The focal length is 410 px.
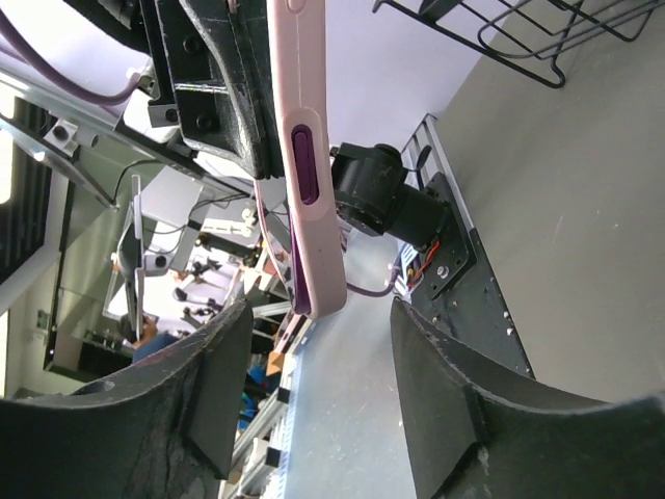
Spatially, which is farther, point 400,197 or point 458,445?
point 400,197

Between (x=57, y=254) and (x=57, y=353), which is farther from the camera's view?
(x=57, y=353)

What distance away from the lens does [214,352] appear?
0.322 feet

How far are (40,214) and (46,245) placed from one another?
335 mm

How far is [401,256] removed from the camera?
573mm

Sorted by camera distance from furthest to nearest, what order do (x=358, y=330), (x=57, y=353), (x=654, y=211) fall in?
(x=57, y=353) → (x=358, y=330) → (x=654, y=211)

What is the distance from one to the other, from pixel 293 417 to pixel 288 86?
70.9 cm

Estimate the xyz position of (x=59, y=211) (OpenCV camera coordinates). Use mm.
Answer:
(-2725, -414, 4027)

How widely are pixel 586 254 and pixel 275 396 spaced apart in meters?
0.64

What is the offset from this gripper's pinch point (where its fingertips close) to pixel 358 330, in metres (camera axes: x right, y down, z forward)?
(0.043, 0.094, 0.454)

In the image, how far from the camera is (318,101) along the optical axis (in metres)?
0.09

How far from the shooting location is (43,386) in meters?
4.31

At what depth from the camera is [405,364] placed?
121 millimetres

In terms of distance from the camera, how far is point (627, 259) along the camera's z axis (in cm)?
25.4

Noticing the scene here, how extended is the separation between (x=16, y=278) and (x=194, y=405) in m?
4.91

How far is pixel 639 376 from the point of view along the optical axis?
0.22 metres

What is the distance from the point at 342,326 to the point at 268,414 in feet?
0.89

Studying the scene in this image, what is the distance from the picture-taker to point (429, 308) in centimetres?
44.2

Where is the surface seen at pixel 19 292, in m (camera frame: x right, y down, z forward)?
(-3.007, 0.381, 3.863)

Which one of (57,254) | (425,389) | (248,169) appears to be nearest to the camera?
(425,389)

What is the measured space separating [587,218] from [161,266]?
0.78 metres

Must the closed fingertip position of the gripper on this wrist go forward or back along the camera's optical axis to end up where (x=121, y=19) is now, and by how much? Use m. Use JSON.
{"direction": "forward", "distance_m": 0.083}

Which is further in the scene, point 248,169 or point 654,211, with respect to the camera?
point 654,211

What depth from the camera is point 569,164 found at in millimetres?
336

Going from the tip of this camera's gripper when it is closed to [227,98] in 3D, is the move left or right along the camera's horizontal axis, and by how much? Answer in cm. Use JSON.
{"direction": "left", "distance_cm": 3.3}

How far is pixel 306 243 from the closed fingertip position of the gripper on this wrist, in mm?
48

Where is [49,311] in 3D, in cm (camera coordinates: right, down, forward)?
(-297.3, 61.3, 422.8)
